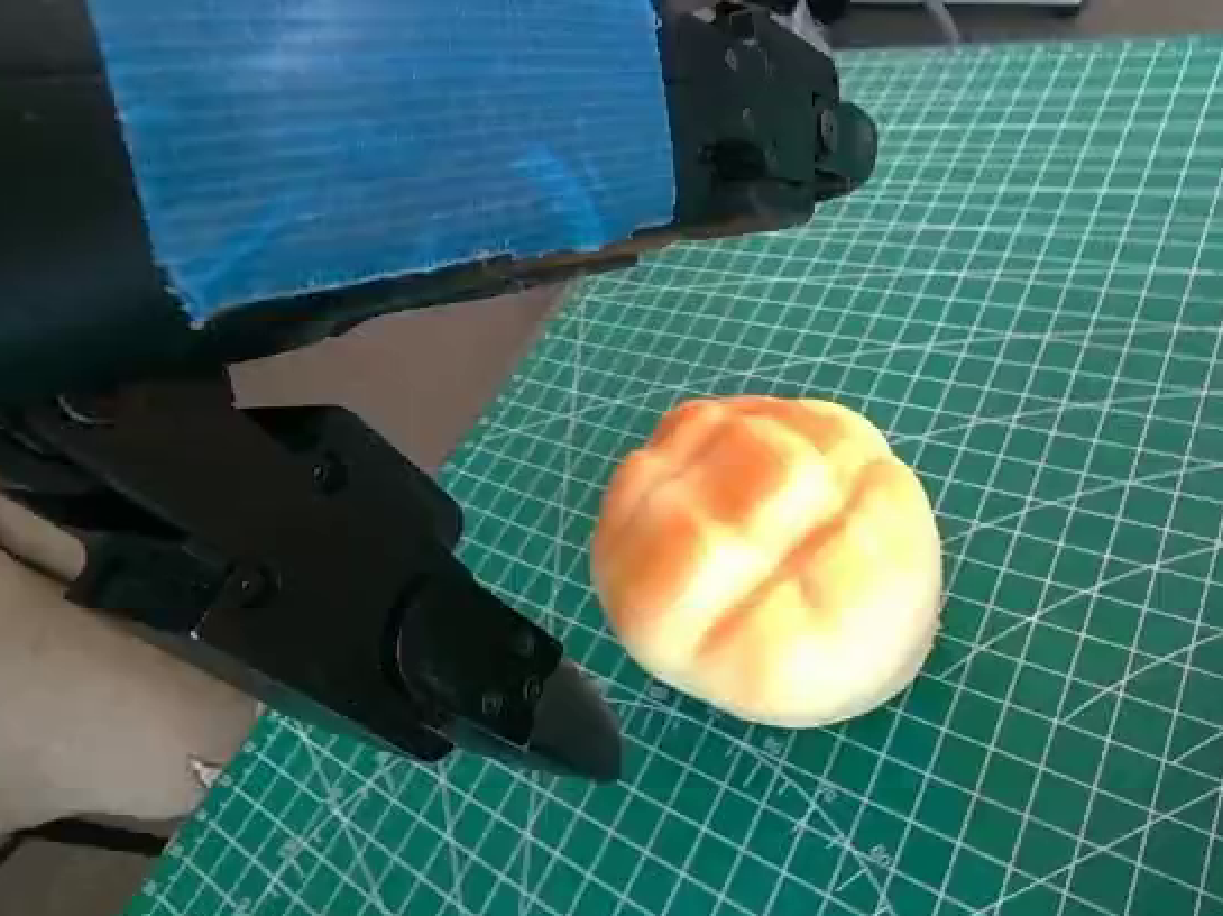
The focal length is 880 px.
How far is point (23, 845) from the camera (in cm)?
91.8
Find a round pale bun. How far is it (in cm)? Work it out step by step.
Location: (766, 557)
Edge pixels: (591, 562), (941, 562)
Span in the image = 941 - 591 = 350 px
Real span ~ 7.4 cm
Distance = focal length * real span / span in the image = 880 * 7.4 / 350 = 18.6 cm
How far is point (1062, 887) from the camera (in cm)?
15.8
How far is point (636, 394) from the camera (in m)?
0.279
